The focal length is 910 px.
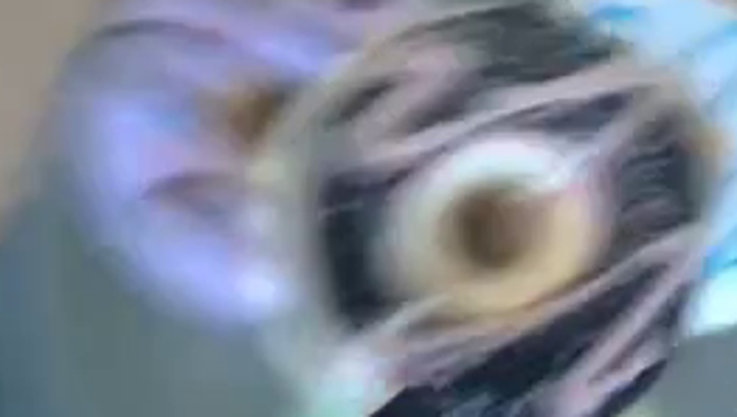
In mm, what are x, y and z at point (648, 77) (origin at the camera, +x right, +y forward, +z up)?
(60, 191, 28)

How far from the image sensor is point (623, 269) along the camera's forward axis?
18.1 cm

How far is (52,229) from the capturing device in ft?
0.666

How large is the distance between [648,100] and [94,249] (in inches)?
4.83

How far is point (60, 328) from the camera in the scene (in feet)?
0.656

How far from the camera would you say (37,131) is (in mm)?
231

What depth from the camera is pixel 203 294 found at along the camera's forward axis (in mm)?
191

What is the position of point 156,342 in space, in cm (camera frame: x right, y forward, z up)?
(-4.6, 20.9, -3.0)

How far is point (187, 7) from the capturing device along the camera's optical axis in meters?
0.201

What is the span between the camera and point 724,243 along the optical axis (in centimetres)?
18.4

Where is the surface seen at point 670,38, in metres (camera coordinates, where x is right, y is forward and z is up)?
(0.065, 0.194, 0.037)

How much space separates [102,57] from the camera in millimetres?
207

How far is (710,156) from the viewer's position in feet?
0.614

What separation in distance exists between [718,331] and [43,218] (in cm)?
14.9
